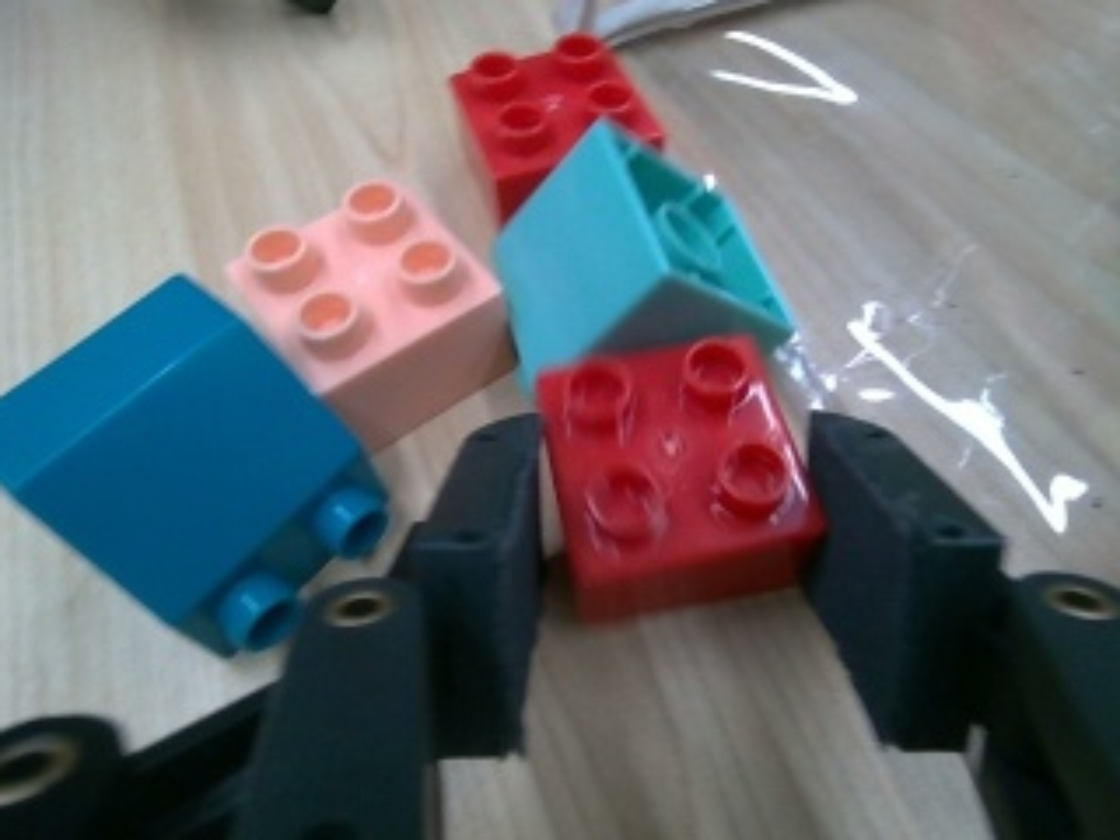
Suppose this picture is shown in a mirrored, selfie-style preview. Does the blue block near (162, 446) appear on the right or left side of the red block near (691, 519)?

Right

If a gripper meant to grasp the leftmost of the blue block near (162, 446) or the pink block near (372, 295) in the image slipped onto the other one, which did it end up grasping?

The pink block

If the red block near (691, 519) should be pushed toward the pink block near (372, 295), do the fingers go on its right or left side in the camera image?

Right

